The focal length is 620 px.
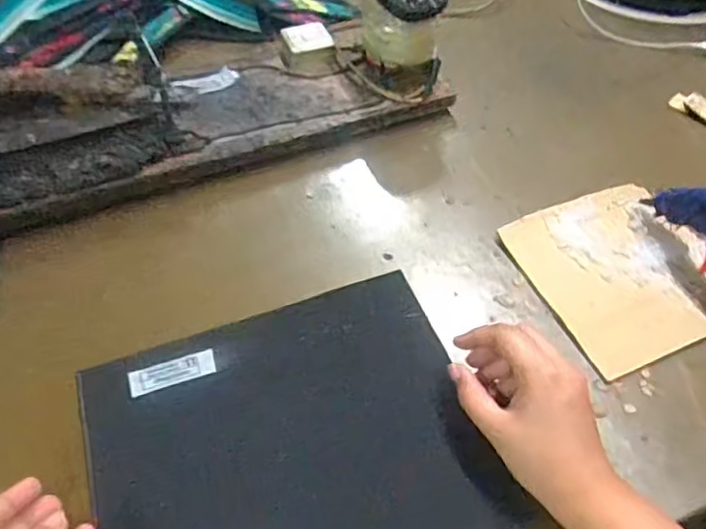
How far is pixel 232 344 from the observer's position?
0.467 meters

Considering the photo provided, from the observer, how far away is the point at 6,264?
50.5 cm

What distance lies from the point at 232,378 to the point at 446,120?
33.9 cm

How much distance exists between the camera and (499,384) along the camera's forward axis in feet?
1.375

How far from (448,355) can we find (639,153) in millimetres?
327

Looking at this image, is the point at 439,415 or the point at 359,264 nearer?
the point at 439,415

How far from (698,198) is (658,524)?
260 mm

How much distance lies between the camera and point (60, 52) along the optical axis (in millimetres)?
703

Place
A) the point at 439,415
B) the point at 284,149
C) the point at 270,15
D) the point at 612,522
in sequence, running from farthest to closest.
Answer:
the point at 270,15, the point at 284,149, the point at 439,415, the point at 612,522

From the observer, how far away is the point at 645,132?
0.635 metres

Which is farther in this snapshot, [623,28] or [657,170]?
[623,28]

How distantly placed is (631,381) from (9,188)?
1.694 ft

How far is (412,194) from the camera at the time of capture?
562 mm

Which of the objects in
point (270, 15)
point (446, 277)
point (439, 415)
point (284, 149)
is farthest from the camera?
point (270, 15)

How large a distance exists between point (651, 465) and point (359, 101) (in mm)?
403

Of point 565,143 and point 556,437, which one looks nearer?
point 556,437

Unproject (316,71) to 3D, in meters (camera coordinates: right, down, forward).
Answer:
(-0.037, -0.197, 0.630)

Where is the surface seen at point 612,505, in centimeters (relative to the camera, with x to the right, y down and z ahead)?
(14.6, 13.6, 34.4)

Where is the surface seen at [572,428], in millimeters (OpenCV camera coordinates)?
(129, 96, 360)

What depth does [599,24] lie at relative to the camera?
2.433 feet

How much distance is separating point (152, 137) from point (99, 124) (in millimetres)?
44

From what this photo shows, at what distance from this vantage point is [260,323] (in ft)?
1.571

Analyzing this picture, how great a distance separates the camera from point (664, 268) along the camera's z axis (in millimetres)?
502
